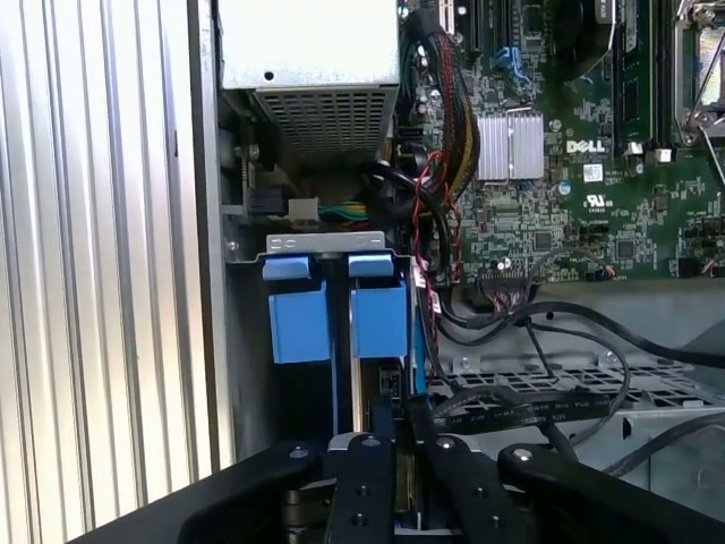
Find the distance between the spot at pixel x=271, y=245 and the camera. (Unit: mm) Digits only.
167
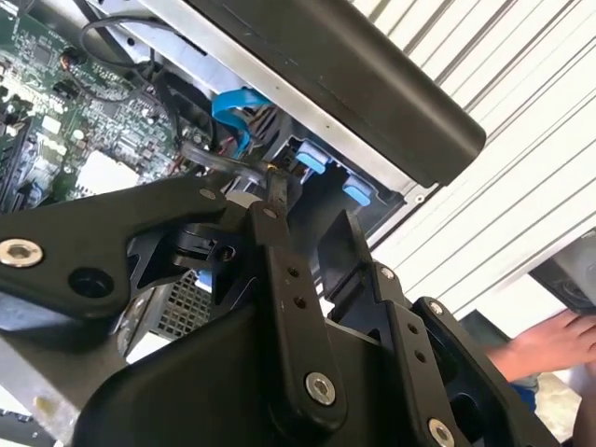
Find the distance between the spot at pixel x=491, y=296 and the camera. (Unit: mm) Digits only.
462
